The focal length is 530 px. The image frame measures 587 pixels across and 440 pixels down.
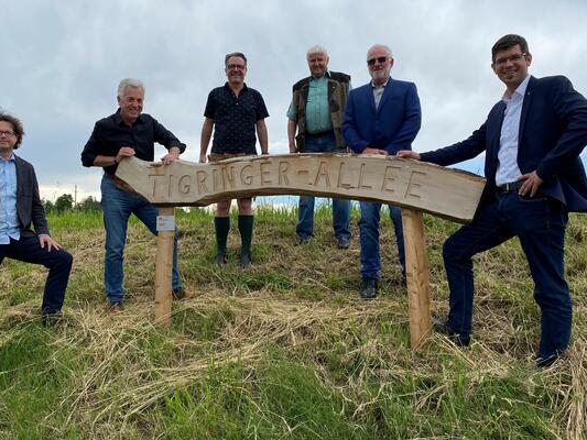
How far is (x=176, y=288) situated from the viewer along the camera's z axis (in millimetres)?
5042

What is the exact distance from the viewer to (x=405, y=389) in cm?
332

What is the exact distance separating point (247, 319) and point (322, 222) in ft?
9.87

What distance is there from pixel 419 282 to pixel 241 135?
8.75 ft

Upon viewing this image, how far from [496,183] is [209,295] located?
2799 mm

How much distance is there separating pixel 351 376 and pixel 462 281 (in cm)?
108

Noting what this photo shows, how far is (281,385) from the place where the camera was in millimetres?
3303

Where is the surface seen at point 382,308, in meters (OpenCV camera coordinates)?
(0.74, 0.74, 4.43)

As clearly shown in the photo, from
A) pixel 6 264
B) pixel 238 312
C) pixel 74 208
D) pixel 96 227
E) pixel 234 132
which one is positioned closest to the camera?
pixel 238 312

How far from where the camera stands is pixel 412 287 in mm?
3837

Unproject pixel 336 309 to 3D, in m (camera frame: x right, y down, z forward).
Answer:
(0.36, 0.76, 4.49)

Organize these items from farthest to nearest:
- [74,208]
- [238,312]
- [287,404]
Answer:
[74,208] > [238,312] > [287,404]

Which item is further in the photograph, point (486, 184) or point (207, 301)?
point (207, 301)

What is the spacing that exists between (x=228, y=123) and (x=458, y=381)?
3530 mm

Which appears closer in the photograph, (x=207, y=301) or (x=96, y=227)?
(x=207, y=301)

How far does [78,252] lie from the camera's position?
24.0 ft

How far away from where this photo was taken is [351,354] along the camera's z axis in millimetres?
3709

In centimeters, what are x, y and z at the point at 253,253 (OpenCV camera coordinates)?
(-47, 39, 619)

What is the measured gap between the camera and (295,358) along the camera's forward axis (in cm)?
379

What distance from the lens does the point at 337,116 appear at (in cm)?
575

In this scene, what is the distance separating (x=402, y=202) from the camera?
3796mm

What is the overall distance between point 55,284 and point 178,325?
3.72ft

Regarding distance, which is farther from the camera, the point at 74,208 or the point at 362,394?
the point at 74,208
